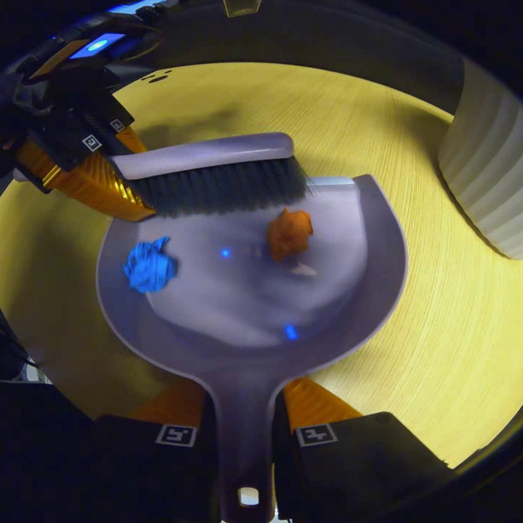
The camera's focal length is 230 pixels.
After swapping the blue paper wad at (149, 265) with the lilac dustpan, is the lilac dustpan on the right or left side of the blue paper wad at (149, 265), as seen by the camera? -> left
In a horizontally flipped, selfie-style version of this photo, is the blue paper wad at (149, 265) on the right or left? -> right
